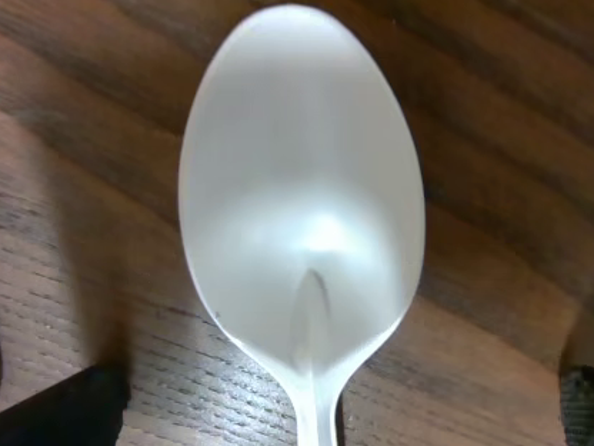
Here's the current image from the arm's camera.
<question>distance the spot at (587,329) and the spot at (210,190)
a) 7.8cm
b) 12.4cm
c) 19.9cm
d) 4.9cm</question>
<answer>a</answer>
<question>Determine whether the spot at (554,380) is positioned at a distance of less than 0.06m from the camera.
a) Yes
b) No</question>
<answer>b</answer>
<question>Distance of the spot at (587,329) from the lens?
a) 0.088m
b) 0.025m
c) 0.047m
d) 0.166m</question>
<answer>a</answer>
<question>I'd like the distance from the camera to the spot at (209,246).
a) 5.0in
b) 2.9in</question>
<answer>b</answer>
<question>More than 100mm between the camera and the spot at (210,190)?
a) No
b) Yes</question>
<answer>a</answer>
